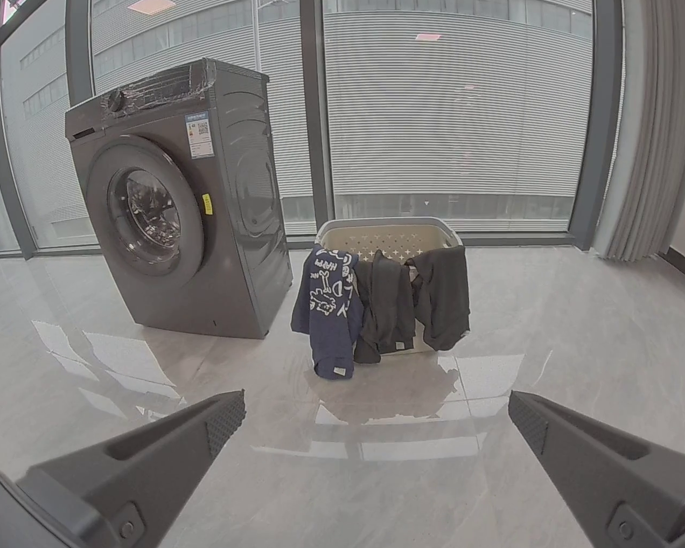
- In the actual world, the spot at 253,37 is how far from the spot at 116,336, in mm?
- It comes to 1463 millimeters.
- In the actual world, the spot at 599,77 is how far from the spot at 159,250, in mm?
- It comes to 2144 millimeters.
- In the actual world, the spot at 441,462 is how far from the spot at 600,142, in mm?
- It comes to 1631 millimeters.
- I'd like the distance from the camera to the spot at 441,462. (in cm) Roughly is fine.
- Looks like 54 centimeters.
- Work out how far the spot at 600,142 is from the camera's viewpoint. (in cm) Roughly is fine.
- Approximately 100 centimeters.
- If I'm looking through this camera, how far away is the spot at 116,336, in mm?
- 972 millimeters or so.
